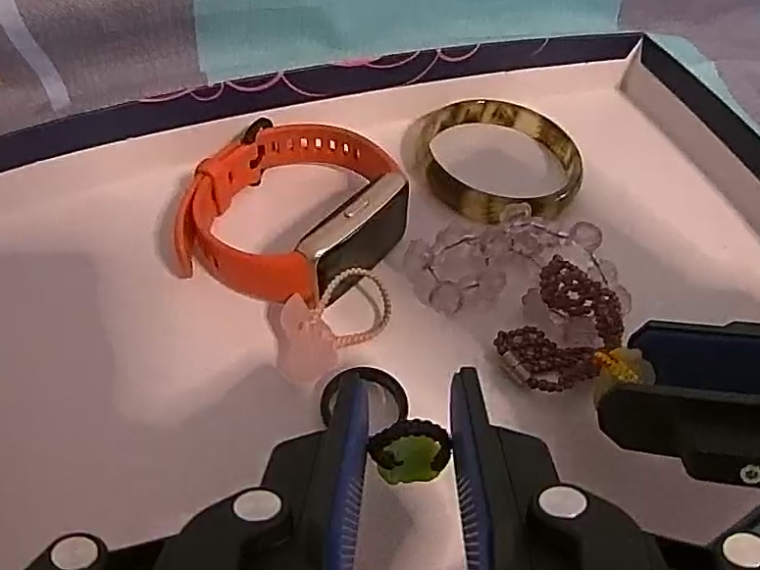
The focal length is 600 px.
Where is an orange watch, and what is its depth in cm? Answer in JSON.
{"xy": [363, 229], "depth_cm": 16.4}
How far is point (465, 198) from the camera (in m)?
0.198
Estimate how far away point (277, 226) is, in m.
0.189
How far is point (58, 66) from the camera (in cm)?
23.6
